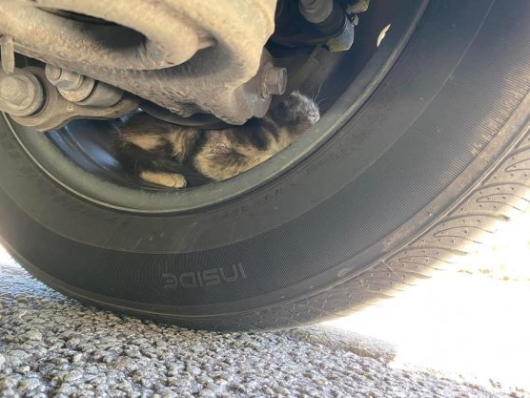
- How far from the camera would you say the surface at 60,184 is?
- About 68.2cm
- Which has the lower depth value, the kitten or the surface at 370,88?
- The surface at 370,88
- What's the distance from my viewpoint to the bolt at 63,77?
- About 56.4cm
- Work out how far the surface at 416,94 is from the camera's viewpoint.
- About 55.8cm
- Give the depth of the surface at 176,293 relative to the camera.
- About 62.5cm
